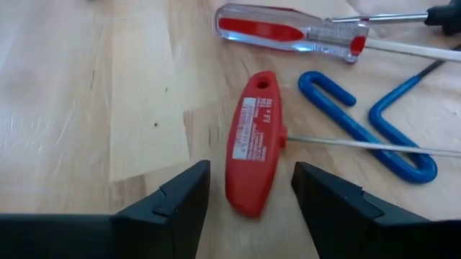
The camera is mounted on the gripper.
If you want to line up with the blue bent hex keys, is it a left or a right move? right
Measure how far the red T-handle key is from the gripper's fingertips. 1.6 cm
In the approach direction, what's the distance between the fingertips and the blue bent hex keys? 0.9 cm
